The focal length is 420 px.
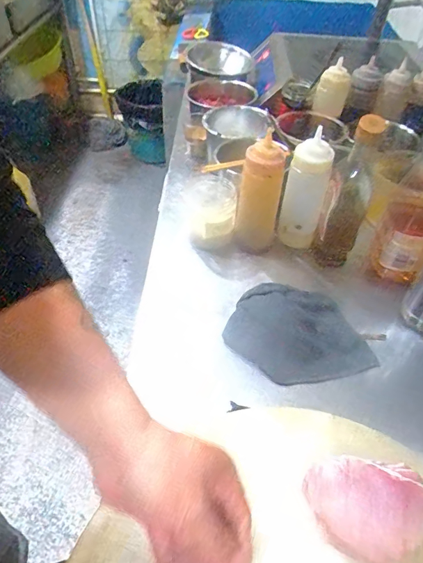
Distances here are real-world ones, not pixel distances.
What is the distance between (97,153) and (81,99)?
15.48 inches

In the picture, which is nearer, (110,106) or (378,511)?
(378,511)

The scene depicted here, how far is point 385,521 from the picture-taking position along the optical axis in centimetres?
33.2

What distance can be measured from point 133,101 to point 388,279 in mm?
2331

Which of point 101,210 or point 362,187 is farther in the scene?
point 101,210

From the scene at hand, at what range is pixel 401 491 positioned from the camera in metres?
0.342

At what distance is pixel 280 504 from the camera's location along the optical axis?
399mm

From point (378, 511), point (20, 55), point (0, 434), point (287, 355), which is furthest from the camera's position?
point (20, 55)

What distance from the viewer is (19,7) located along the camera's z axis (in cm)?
228.7

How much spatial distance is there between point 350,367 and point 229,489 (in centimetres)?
26.5

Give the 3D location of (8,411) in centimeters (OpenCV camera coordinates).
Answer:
(-60.4, 38.7, 124.3)

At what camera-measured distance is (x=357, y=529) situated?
340mm

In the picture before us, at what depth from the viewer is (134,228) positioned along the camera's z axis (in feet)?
6.680

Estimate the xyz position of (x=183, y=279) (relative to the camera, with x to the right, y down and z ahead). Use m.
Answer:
(-0.048, -0.003, 0.718)

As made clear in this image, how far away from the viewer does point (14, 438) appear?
1.204 m

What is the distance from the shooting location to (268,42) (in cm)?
115.2

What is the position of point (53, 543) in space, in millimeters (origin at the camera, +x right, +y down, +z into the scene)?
(-400, 662, 1058)

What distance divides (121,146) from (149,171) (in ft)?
1.230

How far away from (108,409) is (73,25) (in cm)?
277.3

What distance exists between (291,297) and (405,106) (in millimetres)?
603

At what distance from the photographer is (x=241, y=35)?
238.9 cm

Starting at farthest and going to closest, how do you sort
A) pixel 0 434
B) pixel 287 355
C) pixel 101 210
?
1. pixel 101 210
2. pixel 0 434
3. pixel 287 355

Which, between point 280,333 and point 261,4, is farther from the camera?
point 261,4
